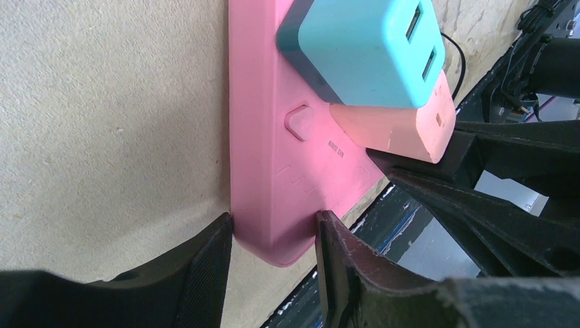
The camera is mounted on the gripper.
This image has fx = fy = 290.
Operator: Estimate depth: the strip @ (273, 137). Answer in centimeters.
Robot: That's 11.5 cm.
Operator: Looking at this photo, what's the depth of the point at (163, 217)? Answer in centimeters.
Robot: It's 14.6 cm away.
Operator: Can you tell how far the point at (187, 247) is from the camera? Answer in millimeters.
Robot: Approximately 98 mm.
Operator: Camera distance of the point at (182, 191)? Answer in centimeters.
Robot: 14.7 cm.
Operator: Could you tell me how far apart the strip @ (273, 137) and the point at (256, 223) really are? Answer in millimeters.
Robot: Estimated: 40 mm.
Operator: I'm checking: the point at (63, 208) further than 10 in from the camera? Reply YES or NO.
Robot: NO.
